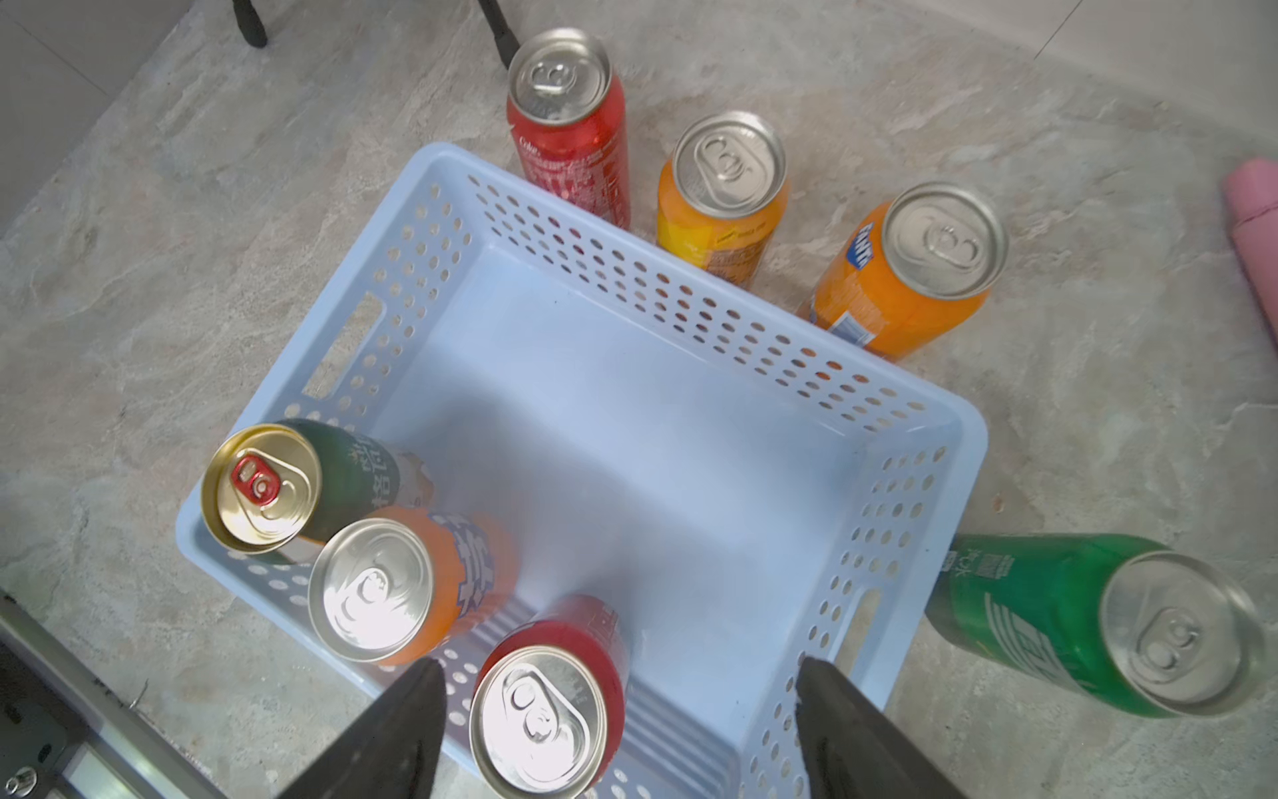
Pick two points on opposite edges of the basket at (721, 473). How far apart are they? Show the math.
Real span ≈ 34.9 cm
Edge pixels: (274, 364), (897, 674)
Span in pixels = √((897 - 274)² + (674 - 364)²) = 696 px
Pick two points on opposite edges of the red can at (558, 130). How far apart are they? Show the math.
Real span ≈ 6.2 cm
Edge pixels: (512, 134), (625, 126)
Span in pixels = √((625 - 512)² + (134 - 126)²) = 113 px
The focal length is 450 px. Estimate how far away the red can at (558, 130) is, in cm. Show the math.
Depth = focal length × real span / span in pixels = 450 × 6.2 / 113 = 24.7 cm
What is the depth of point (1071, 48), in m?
0.34
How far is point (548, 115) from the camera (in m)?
0.24
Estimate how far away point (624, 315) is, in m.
0.32
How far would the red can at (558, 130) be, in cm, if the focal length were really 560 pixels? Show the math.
Depth = focal length × real span / span in pixels = 560 × 6.2 / 113 = 30.7 cm
